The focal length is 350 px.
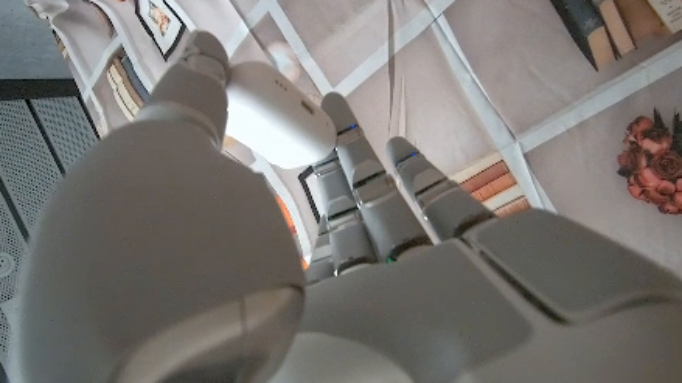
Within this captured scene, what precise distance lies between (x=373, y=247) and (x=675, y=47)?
373mm

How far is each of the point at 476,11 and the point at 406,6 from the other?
77mm

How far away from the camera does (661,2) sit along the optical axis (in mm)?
332

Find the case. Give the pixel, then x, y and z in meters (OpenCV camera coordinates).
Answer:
(275,110), at (-0.025, -0.028, 0.129)

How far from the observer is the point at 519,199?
40.4 centimetres

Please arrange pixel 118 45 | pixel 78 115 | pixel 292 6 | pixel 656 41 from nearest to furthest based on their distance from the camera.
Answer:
pixel 656 41
pixel 292 6
pixel 118 45
pixel 78 115

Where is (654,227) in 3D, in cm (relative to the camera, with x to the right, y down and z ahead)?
(29.6, 3.0, 37.0)

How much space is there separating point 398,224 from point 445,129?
317 millimetres

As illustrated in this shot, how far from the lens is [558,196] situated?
1.284 feet

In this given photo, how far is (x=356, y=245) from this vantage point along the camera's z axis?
125 millimetres

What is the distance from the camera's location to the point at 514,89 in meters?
0.38

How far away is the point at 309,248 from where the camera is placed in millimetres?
527

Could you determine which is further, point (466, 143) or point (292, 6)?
point (292, 6)

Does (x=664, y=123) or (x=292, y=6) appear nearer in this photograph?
(x=664, y=123)

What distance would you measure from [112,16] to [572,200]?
0.76 metres

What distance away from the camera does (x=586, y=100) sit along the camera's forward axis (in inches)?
14.29

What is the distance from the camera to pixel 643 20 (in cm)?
33.8

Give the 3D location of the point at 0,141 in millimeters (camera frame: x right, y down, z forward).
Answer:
(-1177, -157, 1061)
